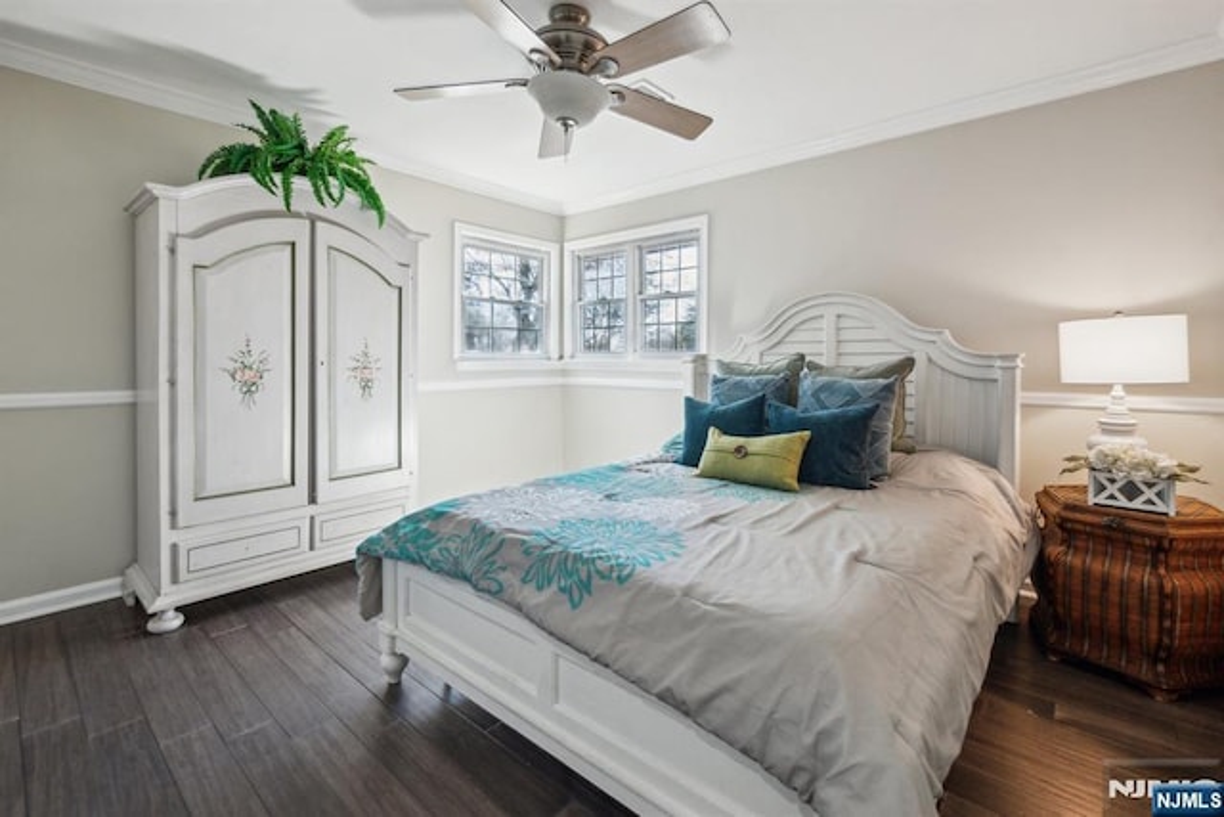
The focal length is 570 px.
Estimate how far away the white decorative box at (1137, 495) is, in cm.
214.6
